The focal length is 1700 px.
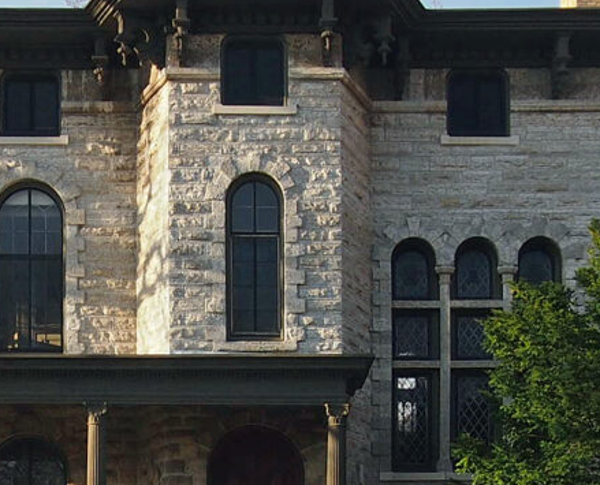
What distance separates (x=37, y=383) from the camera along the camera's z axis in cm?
2425

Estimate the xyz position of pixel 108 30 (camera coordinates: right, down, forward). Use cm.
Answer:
(-298, -331, 2694)

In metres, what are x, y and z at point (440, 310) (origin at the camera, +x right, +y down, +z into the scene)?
(2.23, 1.08, 26.87)

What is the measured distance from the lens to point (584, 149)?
27053 mm

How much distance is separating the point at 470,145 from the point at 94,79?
611 cm

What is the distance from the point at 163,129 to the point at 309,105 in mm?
2250

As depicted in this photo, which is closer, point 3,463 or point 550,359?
point 550,359

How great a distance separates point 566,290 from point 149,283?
672 cm

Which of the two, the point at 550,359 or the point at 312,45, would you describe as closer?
the point at 550,359

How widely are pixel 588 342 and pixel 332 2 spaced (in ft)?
22.7

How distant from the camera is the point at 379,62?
27296 millimetres

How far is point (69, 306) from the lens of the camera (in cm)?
2691

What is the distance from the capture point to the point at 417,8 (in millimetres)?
26462

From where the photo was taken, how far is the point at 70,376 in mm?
24120

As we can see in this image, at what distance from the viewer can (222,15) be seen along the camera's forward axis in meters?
26.3

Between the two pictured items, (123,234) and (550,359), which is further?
(123,234)

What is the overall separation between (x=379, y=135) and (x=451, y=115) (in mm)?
1263

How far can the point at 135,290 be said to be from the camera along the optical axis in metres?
27.0

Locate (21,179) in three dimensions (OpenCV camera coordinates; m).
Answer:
(-4.38, -0.99, 27.21)

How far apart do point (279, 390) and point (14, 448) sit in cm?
521

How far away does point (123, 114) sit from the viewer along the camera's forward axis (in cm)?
2750
